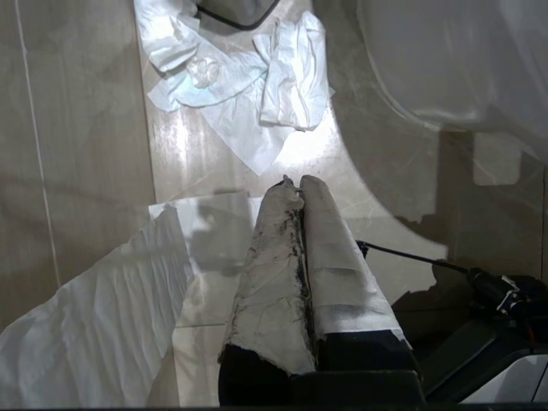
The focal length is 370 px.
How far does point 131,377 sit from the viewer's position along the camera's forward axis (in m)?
0.220

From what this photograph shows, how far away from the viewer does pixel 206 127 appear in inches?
21.86

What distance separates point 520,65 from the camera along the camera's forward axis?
0.246 meters

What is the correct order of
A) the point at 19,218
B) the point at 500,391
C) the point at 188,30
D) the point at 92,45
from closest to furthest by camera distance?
the point at 19,218
the point at 500,391
the point at 92,45
the point at 188,30

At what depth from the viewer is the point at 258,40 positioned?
0.533 metres

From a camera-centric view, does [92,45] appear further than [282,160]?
No

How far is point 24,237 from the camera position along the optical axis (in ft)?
0.856

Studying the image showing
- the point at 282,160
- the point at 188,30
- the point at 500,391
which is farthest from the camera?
the point at 282,160

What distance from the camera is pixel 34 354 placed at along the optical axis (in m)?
0.135

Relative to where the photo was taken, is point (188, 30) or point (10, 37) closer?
point (10, 37)

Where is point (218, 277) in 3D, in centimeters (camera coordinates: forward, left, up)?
(58.4, 8.7, -11.3)

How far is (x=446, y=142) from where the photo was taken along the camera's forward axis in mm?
569

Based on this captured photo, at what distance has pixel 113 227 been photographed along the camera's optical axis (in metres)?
0.403

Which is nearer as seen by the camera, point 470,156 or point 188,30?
point 188,30

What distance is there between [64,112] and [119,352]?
22.6 cm

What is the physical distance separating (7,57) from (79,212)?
0.445 feet

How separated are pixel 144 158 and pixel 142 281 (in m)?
0.295

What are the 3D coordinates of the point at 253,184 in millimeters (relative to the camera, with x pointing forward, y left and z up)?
(568, 32, 32)

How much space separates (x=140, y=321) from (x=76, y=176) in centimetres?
16.1

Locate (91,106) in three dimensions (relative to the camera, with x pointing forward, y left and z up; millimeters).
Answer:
(376, 187, 101)

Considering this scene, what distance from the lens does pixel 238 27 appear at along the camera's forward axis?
1.743 feet

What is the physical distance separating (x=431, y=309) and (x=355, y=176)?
24.6 centimetres

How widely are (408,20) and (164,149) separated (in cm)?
36.6
